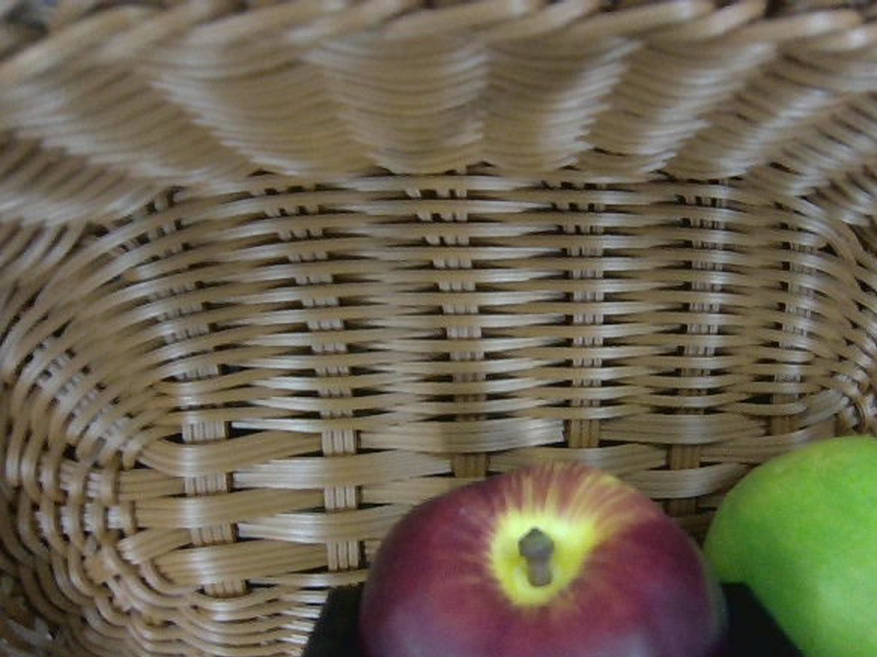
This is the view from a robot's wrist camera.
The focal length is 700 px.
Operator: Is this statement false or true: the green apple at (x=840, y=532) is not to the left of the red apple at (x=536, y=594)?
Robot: True.
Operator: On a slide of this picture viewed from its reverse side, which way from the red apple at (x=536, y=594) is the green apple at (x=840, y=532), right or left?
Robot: Left.
